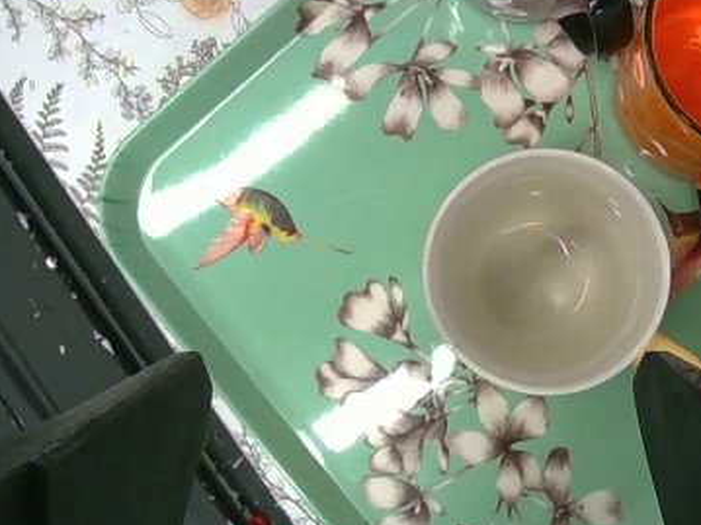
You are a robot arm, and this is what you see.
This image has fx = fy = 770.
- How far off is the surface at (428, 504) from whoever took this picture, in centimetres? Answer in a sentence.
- From where the picture was taken, the surface at (428, 504) is about 35.2 cm away.
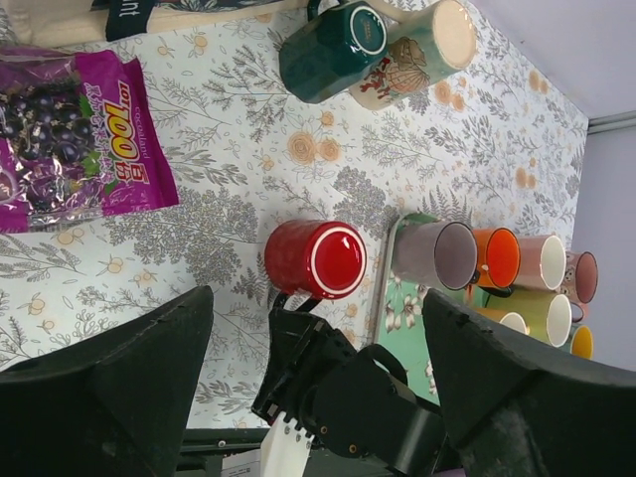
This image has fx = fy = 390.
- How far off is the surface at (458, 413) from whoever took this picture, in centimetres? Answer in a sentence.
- From where the picture was taken, the surface at (458, 413) is about 10.6 cm away.
